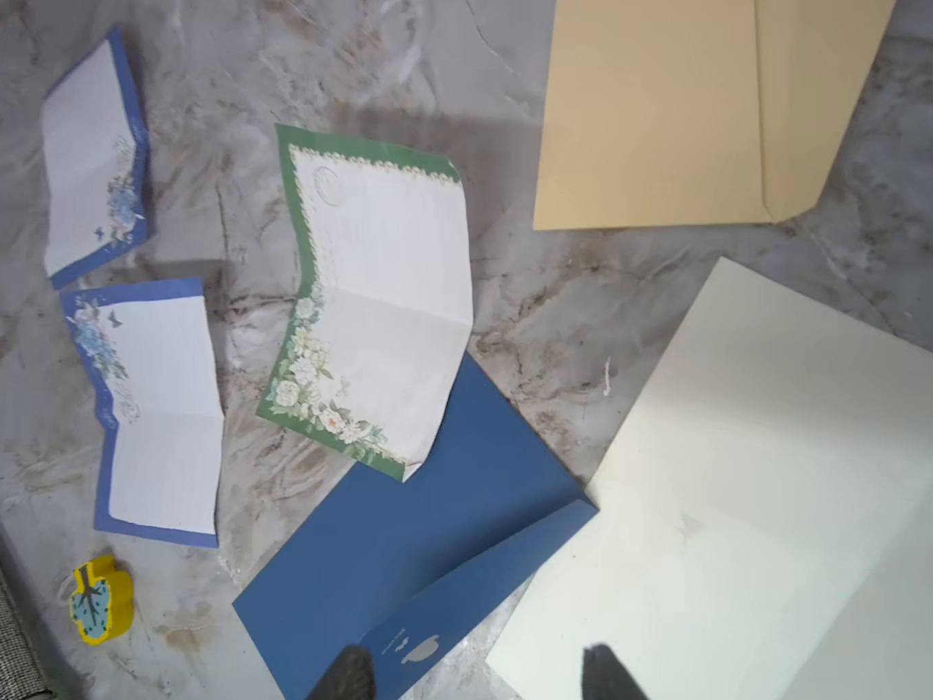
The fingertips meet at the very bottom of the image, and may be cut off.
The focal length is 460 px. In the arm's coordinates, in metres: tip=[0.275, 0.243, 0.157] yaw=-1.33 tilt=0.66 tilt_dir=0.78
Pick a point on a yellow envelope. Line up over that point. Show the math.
Yellow envelope: at (699, 95)
Where the gripper would land: (587, 543)
Gap right in the picture ≈ 0.056 m
Gap up in the picture ≈ 0.196 m
Picture right, in the arm's axes = (cos(yaw), sin(yaw)) = (cos(-1.33), sin(-1.33)) = (0.238, -0.971)
Picture up, in the arm's axes = (-sin(yaw), cos(yaw)) = (0.971, 0.238)
Move = gap right × picture right + gap up × picture up = 0.056 × (0.238, -0.971) + 0.196 × (0.971, 0.238) = (0.204, -0.008) m
Target = tip + move = (0.275, 0.243) + (0.204, -0.008) = (0.479, 0.235) m
Length of the move = √(0.204² + (-0.008)²) = 0.204 m
Lined up already (within 0.02 m)? 0.204 ≥ 0.02, so no
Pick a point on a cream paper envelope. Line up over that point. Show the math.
Cream paper envelope: at (799, 567)
Where the gripper would land: (587, 543)
Gap right in the picture ≈ 0.088 m
Gap up in the picture ≈ -0.003 m
Picture right, in the arm's axes = (cos(yaw), sin(yaw)) = (cos(-1.33), sin(-1.33)) = (0.238, -0.971)
Picture up, in the arm's axes = (-sin(yaw), cos(yaw)) = (0.971, 0.238)
Move = gap right × picture right + gap up × picture up = 0.088 × (0.238, -0.971) + (-0.003) × (0.971, 0.238) = (0.018, -0.086) m
Target = tip + move = (0.275, 0.243) + (0.018, -0.086) = (0.293, 0.157) m
Length of the move = √(0.018² + (-0.086)²) = 0.088 m
Lined up already (within 0.02 m)? 0.088 ≥ 0.02, so no
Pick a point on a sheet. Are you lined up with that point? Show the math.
Sheet: at (140, 331)
Where the gripper would land: (587, 543)
Gap right in the picture ≈ -0.291 m
Gap up in the picture ≈ 0.116 m
Picture right, in the arm's axes = (cos(yaw), sin(yaw)) = (cos(-1.33), sin(-1.33)) = (0.238, -0.971)
Picture up, in the arm's axes = (-sin(yaw), cos(yaw)) = (0.971, 0.238)
Move = gap right × picture right + gap up × picture up = -0.291 × (0.238, -0.971) + 0.116 × (0.971, 0.238) = (0.043, 0.310) m
Target = tip + move = (0.275, 0.243) + (0.043, 0.310) = (0.318, 0.553) m
Length of the move = √(0.043² + 0.310²) = 0.313 m
Lined up (within 0.02 m)? 0.313 ≥ 0.02, so no
